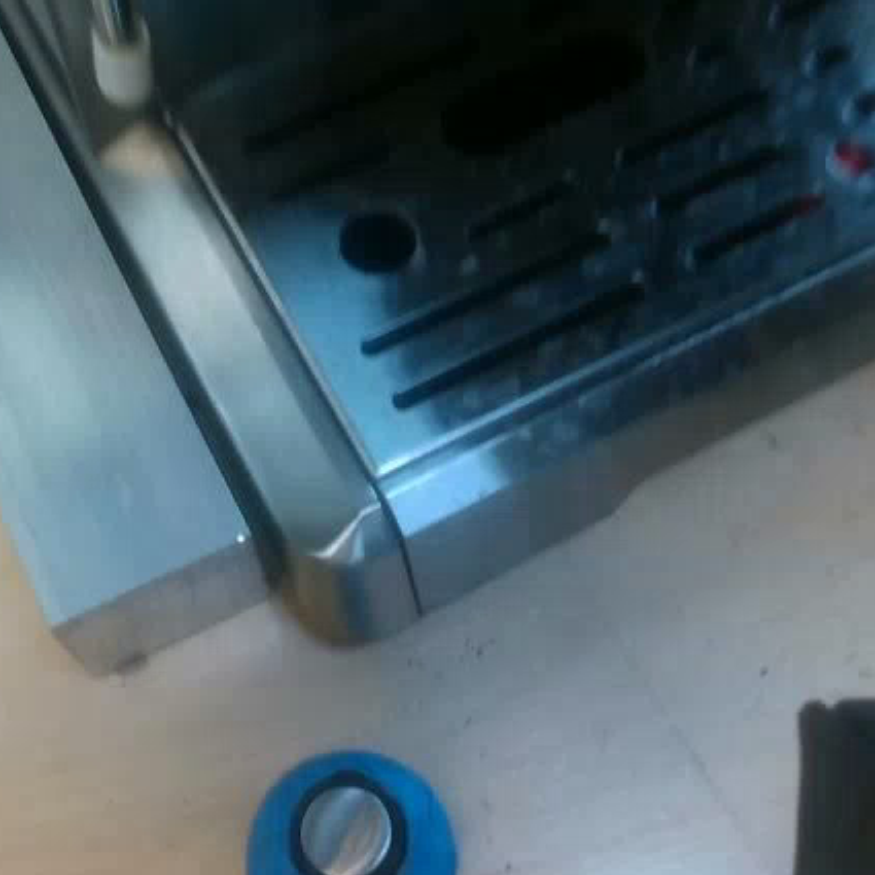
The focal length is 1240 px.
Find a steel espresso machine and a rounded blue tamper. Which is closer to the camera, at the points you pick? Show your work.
Steel espresso machine: at (328, 299), depth ≈ 29.3 cm
Rounded blue tamper: at (351, 841), depth ≈ 24.3 cm
Depths: 24.3 < 29.3
Closer to the camera: rounded blue tamper
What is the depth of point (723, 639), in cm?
32.0
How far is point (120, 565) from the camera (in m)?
0.283
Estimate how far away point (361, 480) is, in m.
0.279
